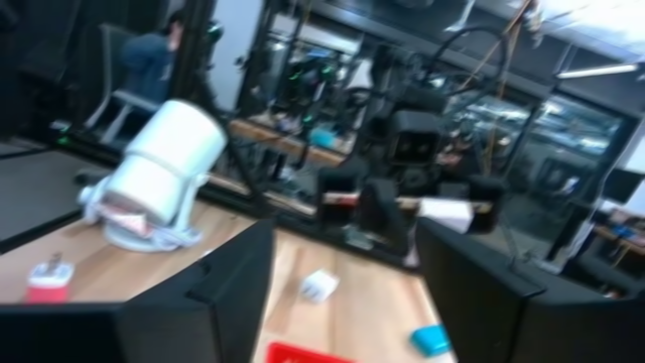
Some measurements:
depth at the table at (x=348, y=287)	53.1 centimetres
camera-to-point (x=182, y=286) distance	6.4 centimetres
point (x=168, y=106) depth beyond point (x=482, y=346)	38.1 centimetres
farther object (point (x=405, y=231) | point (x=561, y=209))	point (x=561, y=209)
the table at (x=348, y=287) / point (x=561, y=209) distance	471.7 centimetres
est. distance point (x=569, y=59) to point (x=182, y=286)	503.1 centimetres
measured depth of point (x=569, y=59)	385.9 centimetres
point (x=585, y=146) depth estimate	402.3 centimetres
